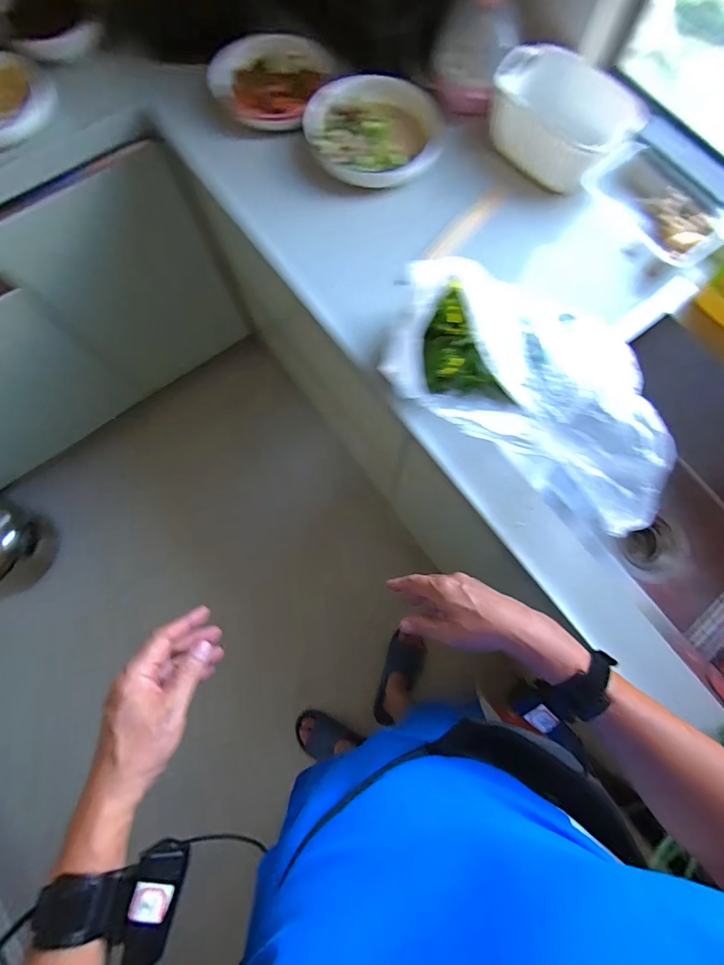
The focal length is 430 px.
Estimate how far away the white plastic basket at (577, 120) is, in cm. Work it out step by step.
Endpoints: (500, 63), (617, 154)
Physical size ~ 25.2 cm
Size in pixels = sqrt((617 - 500)**2 + (154 - 63)**2) = 148 px
Distance from the camera = focal length * physical size / size in pixels = 430 * 25.2 / 148 = 73.2 cm
